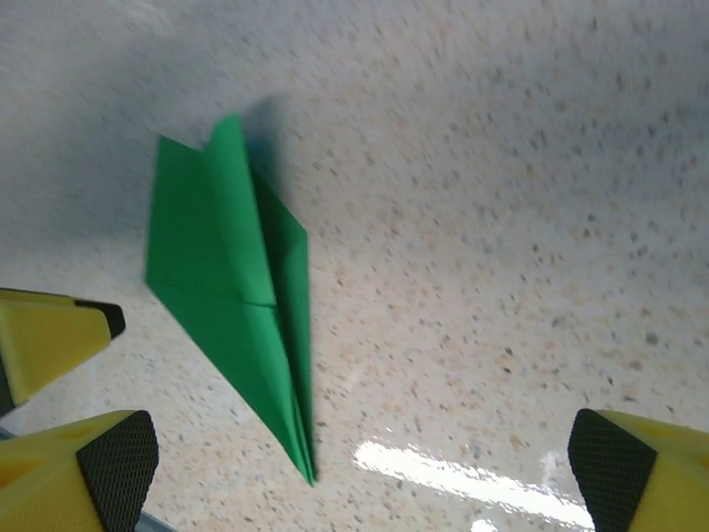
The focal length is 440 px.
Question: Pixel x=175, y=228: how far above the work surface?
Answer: 38 mm

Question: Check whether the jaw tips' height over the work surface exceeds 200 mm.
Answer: no

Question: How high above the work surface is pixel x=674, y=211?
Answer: 0 mm

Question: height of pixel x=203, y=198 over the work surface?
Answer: 23 mm

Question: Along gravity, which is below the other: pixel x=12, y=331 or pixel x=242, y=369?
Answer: pixel x=242, y=369

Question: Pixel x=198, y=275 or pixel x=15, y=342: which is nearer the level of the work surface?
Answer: pixel x=198, y=275

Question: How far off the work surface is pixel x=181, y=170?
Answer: 29 mm

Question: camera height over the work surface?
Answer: 171 mm

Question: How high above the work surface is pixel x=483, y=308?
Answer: 0 mm

